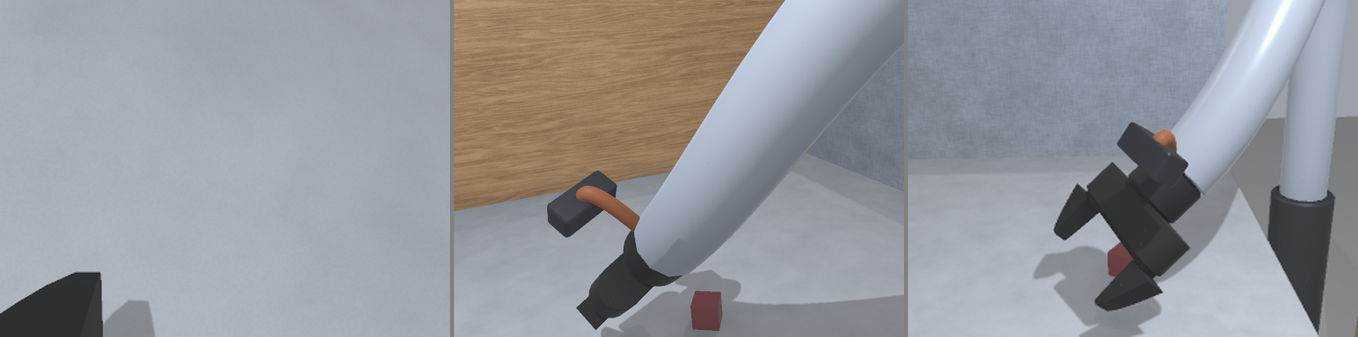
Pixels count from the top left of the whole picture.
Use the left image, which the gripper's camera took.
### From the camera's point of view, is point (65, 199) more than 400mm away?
No

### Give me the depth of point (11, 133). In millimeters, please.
178mm

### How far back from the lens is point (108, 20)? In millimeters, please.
211mm

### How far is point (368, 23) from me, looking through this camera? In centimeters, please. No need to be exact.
26cm

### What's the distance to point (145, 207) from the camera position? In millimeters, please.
182mm

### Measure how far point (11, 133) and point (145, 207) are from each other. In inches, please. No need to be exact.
2in

